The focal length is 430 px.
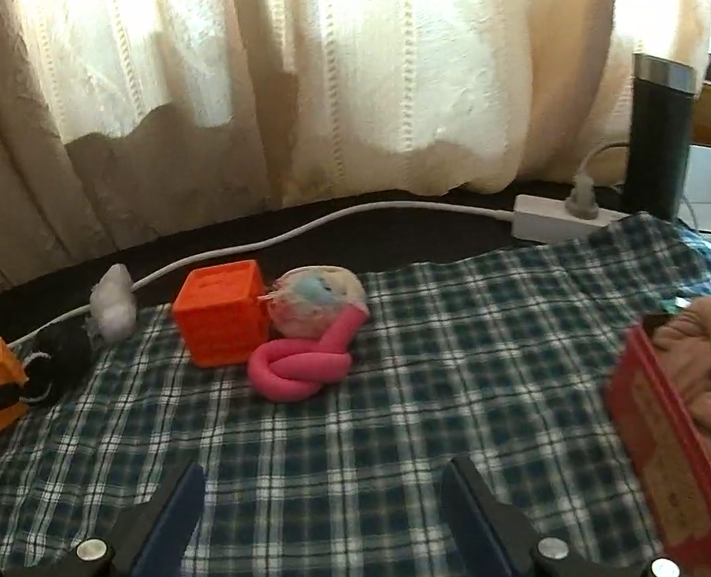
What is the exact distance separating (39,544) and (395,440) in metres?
0.225

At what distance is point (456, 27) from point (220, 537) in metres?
0.391

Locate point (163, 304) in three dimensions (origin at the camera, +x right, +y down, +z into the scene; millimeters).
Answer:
(-174, 11, 359)

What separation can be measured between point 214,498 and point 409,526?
4.10 inches

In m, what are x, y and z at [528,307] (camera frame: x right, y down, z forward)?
(0.126, 0.011, 0.291)

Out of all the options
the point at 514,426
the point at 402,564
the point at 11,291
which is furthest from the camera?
the point at 11,291

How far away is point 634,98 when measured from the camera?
12.31 inches

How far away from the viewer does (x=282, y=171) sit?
0.454 metres

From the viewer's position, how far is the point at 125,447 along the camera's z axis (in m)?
0.226

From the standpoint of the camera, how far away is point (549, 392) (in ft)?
0.743

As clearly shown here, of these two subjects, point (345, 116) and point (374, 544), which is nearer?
point (374, 544)

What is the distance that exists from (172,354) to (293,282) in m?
0.116

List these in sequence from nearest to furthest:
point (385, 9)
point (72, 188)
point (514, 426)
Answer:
point (514, 426)
point (385, 9)
point (72, 188)

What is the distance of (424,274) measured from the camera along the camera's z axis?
34.2cm

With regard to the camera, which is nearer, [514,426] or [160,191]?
[514,426]

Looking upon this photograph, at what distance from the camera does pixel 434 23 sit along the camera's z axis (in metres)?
0.294

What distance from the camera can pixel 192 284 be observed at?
280mm

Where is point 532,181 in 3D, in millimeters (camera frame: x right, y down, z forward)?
(203, -128, 450)

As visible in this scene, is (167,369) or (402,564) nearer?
(402,564)

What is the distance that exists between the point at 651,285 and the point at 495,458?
22.1 cm

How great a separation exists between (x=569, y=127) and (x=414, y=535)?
1.323ft

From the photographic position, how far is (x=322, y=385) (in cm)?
24.8

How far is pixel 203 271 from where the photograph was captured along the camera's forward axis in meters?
0.293
